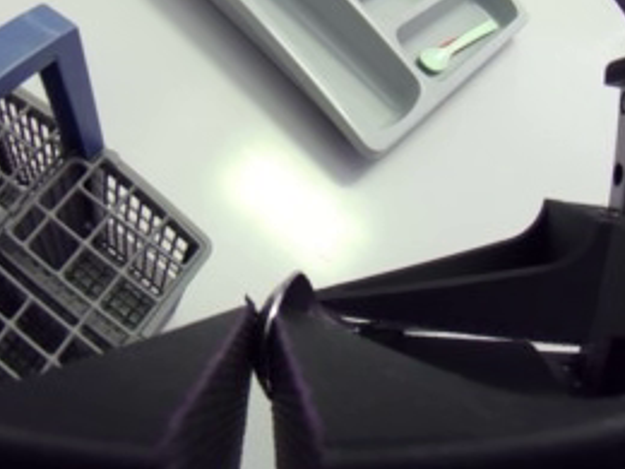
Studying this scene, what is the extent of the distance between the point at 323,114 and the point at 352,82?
43mm

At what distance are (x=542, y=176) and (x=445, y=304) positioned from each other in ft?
1.266

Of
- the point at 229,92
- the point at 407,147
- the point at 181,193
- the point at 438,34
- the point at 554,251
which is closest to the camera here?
the point at 554,251

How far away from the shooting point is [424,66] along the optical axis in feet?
1.504

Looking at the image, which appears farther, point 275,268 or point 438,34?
point 438,34

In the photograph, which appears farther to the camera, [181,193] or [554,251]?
[181,193]

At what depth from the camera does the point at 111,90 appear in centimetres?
36.3

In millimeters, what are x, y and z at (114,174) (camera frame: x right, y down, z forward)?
(-85, -25, 222)

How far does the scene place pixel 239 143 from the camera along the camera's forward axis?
0.381m

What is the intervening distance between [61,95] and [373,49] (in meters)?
0.303

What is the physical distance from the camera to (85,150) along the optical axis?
20.7cm

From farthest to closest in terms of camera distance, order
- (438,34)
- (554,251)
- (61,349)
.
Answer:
(438,34) > (61,349) > (554,251)

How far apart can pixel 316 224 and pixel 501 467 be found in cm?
33.9

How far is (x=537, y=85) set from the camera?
51.3 cm

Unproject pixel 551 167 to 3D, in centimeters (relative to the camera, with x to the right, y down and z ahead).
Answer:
(22.6, -5.8, 47.7)

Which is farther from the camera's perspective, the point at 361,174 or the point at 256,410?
the point at 361,174

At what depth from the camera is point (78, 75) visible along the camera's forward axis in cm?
16.2

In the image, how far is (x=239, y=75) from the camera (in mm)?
401

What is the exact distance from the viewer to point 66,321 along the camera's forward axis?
0.195 meters

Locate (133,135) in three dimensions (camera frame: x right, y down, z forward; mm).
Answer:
(-123, -67, 357)

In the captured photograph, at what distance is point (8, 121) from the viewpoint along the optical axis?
220mm

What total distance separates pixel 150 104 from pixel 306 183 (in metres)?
0.126

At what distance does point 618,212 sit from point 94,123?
0.189m
